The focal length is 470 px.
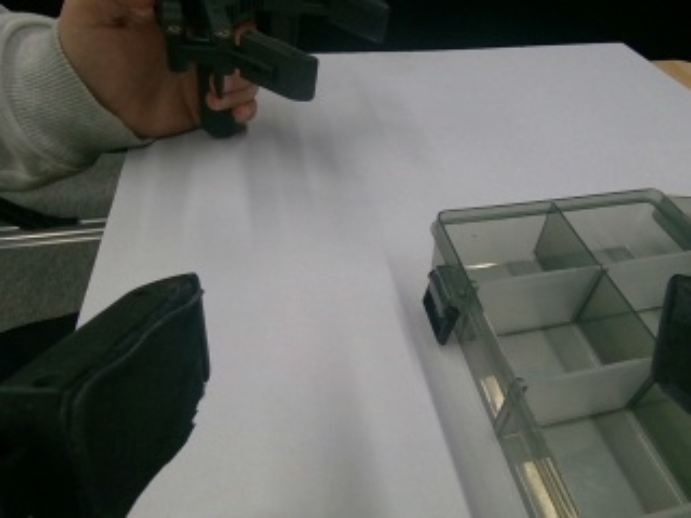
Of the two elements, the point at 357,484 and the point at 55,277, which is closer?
the point at 357,484

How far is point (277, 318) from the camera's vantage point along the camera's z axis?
236 millimetres

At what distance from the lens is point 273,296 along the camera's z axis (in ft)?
0.808

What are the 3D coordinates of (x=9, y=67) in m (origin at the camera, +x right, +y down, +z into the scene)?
(-0.201, -0.115, 0.300)

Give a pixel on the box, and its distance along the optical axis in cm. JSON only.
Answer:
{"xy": [581, 314], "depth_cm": 22.0}

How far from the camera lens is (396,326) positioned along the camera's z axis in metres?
0.232

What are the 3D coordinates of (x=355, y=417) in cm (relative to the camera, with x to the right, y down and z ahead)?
(0.4, 6.7, 19.9)

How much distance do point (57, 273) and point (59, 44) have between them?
1000 millimetres

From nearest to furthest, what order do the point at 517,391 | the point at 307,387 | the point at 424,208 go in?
the point at 517,391, the point at 307,387, the point at 424,208

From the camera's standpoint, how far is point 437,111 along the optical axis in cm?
38.3

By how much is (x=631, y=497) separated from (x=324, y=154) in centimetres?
26.7

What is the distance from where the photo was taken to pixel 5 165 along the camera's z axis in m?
0.336

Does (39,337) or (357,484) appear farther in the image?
(39,337)

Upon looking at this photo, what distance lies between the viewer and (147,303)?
0.077m

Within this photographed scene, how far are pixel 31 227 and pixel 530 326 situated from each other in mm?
1338

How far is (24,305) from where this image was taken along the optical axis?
42.43 inches

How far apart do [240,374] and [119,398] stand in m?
0.155

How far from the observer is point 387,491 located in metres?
0.177
